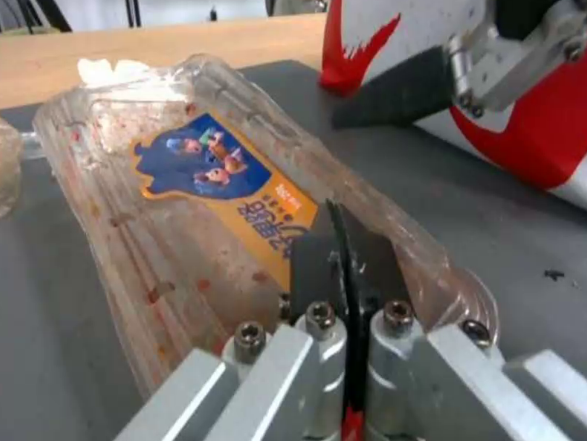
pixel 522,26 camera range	12.7 centimetres
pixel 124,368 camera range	13.2 centimetres
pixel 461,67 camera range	14.7 centimetres
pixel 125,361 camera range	13.4 centimetres
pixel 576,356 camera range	13.9 centimetres
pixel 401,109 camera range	16.6 centimetres
